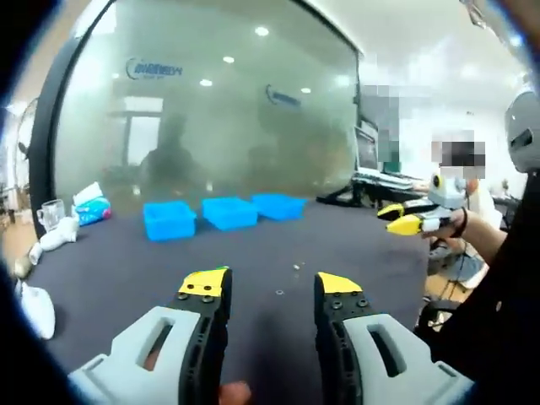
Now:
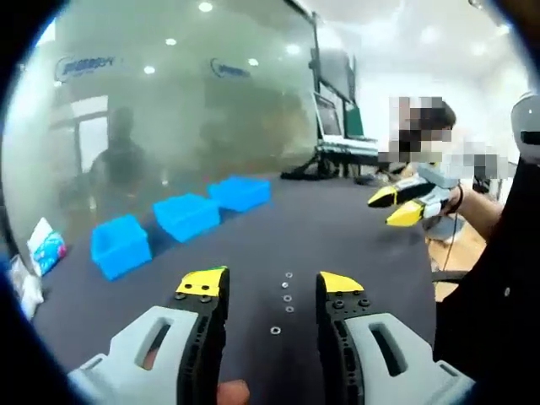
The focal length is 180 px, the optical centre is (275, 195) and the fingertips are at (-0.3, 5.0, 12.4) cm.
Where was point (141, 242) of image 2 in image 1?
[187, 220]
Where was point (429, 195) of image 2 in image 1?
[431, 212]
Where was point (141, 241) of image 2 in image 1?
[188, 219]
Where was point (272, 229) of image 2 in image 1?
[299, 236]
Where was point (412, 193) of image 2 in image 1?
[416, 210]
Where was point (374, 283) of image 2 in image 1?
[376, 293]
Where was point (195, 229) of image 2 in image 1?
[234, 224]
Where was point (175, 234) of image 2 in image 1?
[217, 223]
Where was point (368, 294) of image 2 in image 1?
[366, 295]
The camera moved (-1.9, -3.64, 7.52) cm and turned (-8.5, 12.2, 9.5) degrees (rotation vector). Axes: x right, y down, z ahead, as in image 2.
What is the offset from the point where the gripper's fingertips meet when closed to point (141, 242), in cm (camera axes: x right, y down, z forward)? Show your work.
Match in image 1: (187, 220)
Lens distortion: too large to triangulate
Estimated depth ≈ 23.6 cm
Right of the camera ≈ -23.0 cm
Down from the camera ≈ 8.1 cm
Offset = (right, down, depth) − fingertips = (-23.0, 8.1, 23.6) − (-0.3, 5.0, 12.4) = (-22.7, 3.1, 11.2) cm
Would the fingertips close on that exact spot? no
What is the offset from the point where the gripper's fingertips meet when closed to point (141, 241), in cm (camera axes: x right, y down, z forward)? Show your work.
Match in image 1: (188, 219)
Lens distortion: too large to triangulate
Estimated depth ≈ 23.7 cm
Right of the camera ≈ -23.1 cm
Down from the camera ≈ 8.0 cm
Offset = (right, down, depth) − fingertips = (-23.1, 8.0, 23.7) − (-0.3, 5.0, 12.4) = (-22.8, 3.0, 11.3) cm
Would the fingertips close on that exact spot? no
